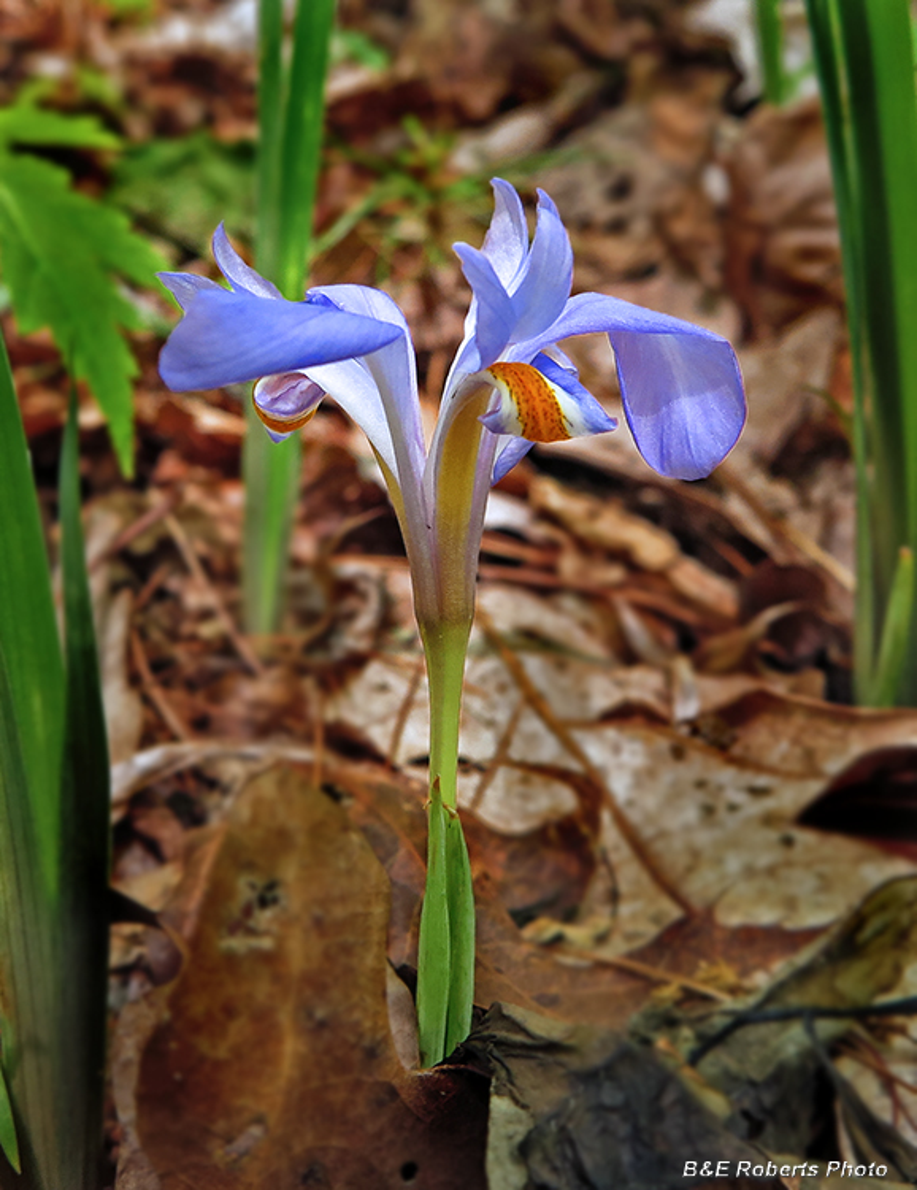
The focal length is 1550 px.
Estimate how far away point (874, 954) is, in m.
0.22
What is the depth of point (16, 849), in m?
0.18
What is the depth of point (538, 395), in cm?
15.3
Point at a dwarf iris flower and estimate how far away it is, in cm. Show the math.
Position in the image: (459, 459)
Endpoints: (459, 1036), (497, 180)
Span in pixels = sqrt((497 - 459)^2 + (1036 - 180)^2) = 857 px
Actual span: about 9.0 cm
Depth = focal length * actual span / span in pixels = 1550 * 9.0 / 857 = 16.3 cm
